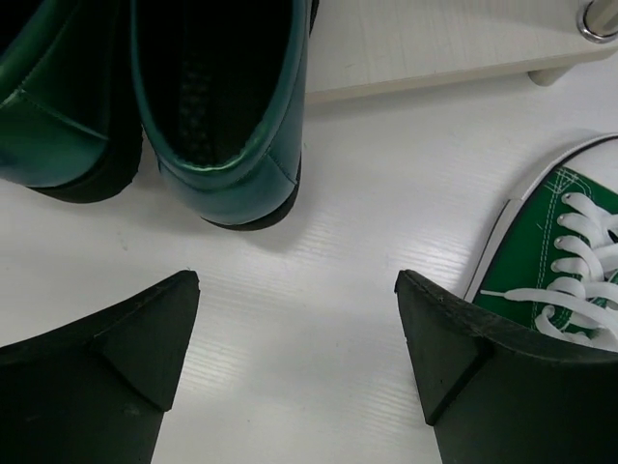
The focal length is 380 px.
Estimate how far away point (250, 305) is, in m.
0.31
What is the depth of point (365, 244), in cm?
30.7
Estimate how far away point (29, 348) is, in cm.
7.6
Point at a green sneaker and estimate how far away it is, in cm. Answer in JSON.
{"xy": [546, 275], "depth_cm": 25.0}
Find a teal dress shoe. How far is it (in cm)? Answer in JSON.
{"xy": [219, 72], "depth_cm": 21.2}
